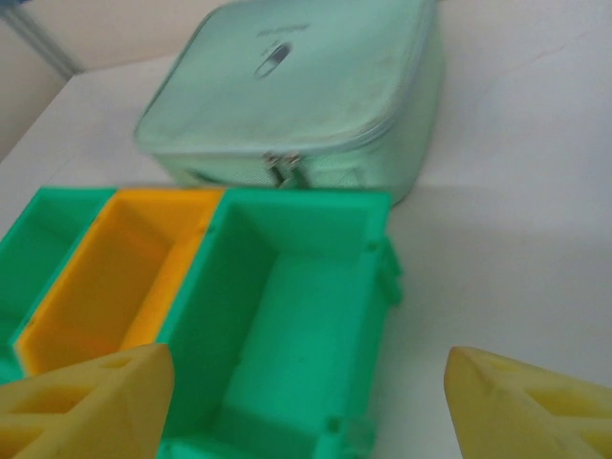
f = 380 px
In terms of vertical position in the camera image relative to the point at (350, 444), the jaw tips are further up.
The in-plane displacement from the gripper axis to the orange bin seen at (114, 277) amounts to 16.4 cm left and 10.7 cm down.
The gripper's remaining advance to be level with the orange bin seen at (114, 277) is 19.4 cm.
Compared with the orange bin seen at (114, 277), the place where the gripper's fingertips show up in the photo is lower.
